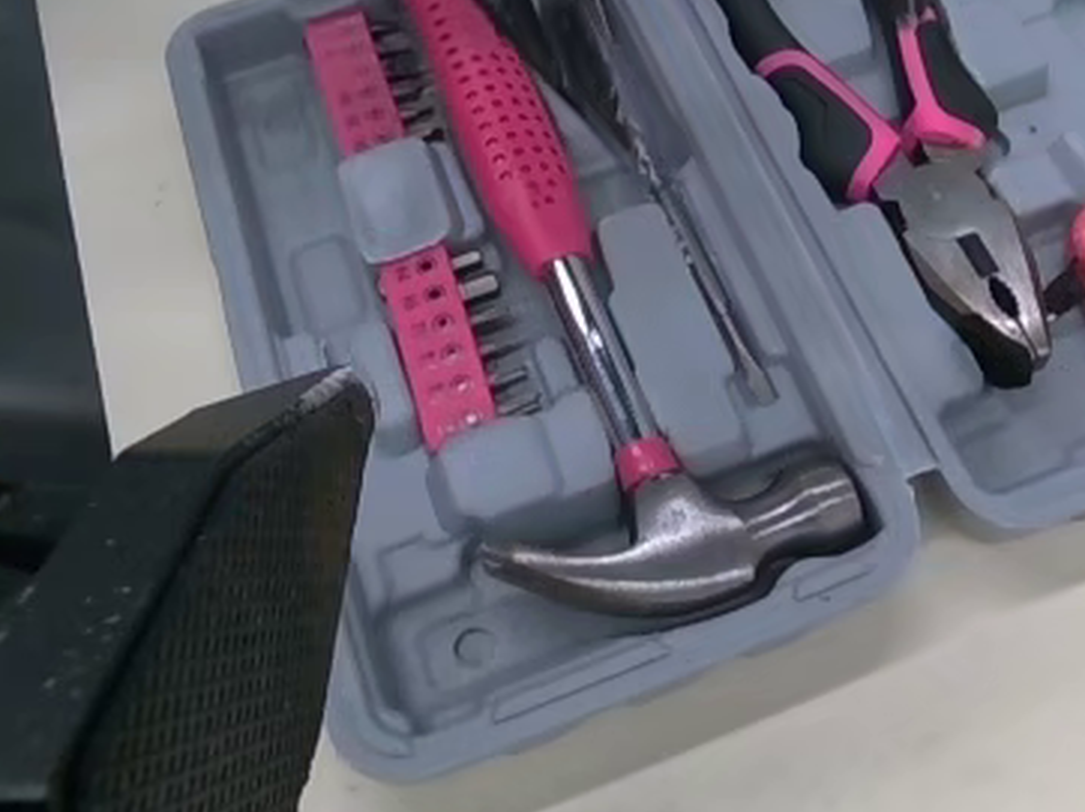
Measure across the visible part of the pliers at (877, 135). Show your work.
Physical span ≈ 4.6 cm
Opposite edges: (813, 173), (973, 79)
Span in pixels = sqrt((973 - 813)^2 + (173 - 79)^2) = 186 px
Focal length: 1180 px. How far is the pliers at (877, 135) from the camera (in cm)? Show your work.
Depth = focal length * physical span / span in pixels = 1180 * 4.6 / 186 = 29.2 cm
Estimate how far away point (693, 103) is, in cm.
28.2
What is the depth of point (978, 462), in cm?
24.9
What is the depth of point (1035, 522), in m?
0.231
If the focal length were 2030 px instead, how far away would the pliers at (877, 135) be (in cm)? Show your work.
Depth = focal length * physical span / span in pixels = 2030 * 4.6 / 186 = 50.2 cm
